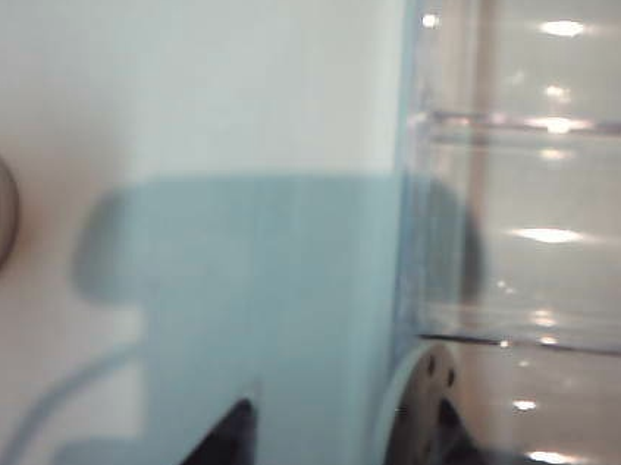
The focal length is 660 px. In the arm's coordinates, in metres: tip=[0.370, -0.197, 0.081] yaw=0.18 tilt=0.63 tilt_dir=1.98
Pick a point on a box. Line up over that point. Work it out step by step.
Box: at (601, 121)
Going straight down, the gripper lands at: (393, 368)
Offset right in the image ≈ 0.041 m
Offset up in the image ≈ 0.052 m
Image right, in the arm's axes = (cos(yaw), sin(yaw)) = (cos(0.18), sin(0.18)) = (0.984, 0.179)
Image up, in the arm's axes = (-sin(yaw), cos(yaw)) = (-0.179, 0.984)
Move = offset right · image right + offset up · image up = 0.041 · (0.984, 0.179) + 0.052 · (-0.179, 0.984) = (0.031, 0.059) m
Goal = tip + move = (0.370, -0.197) + (0.031, 0.059) = (0.401, -0.138) m
Distance to move = √(0.031² + 0.059²) = 0.067 m
Lined up before moving (within 0.02 m)? 0.067 ≥ 0.02, so no
